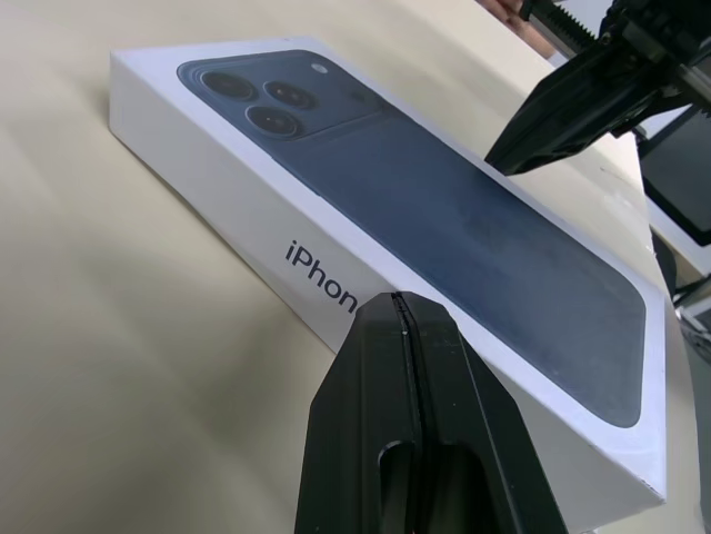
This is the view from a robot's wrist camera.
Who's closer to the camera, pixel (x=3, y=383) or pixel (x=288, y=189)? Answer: pixel (x=3, y=383)
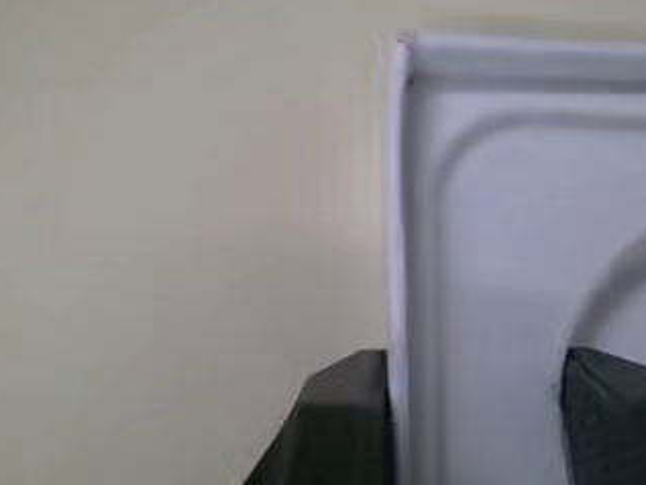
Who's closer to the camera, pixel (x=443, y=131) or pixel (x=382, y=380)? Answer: pixel (x=382, y=380)
